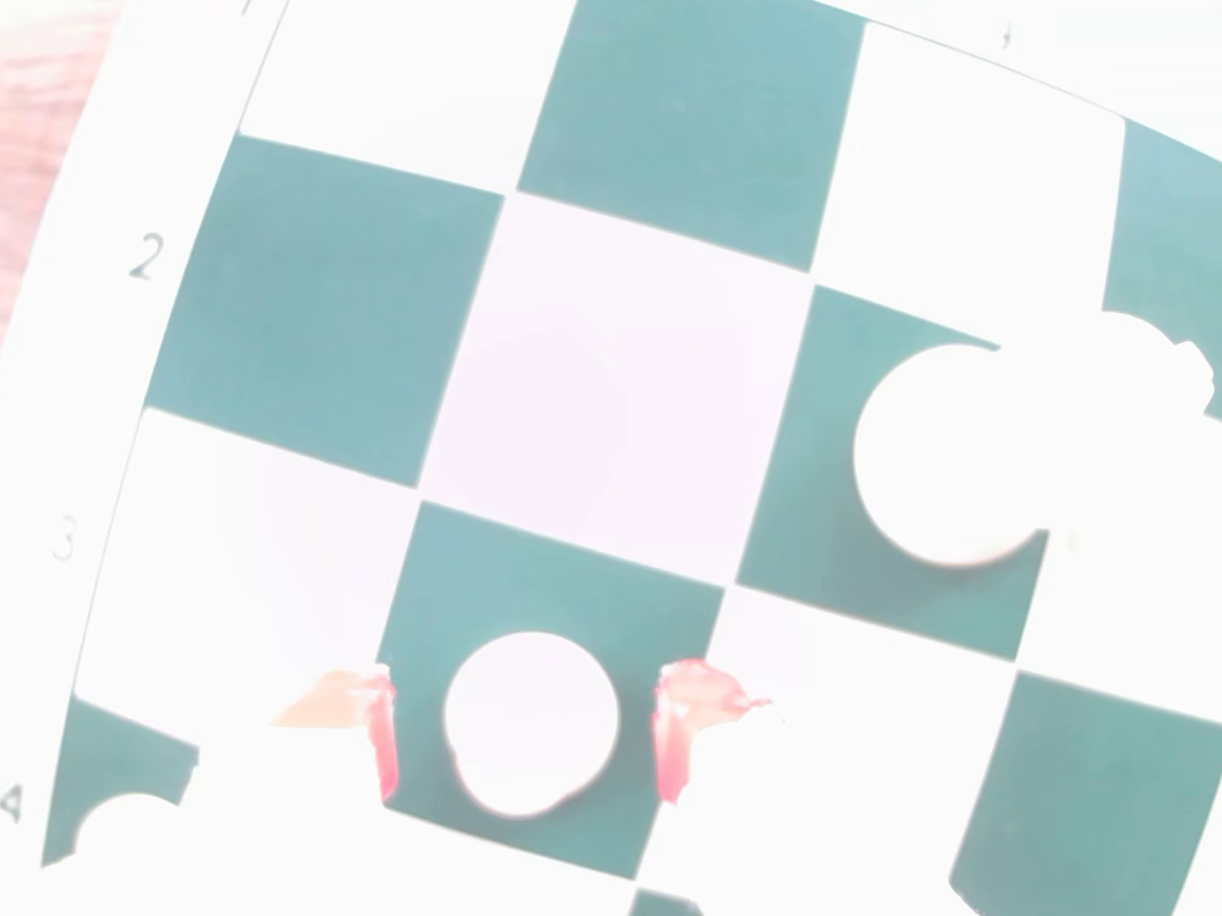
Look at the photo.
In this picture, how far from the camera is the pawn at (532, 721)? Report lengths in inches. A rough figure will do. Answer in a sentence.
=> The distance from the camera to the pawn at (532, 721) is 5in.
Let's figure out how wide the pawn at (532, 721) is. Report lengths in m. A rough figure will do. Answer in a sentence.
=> The width across the pawn at (532, 721) works out to 0.02m.
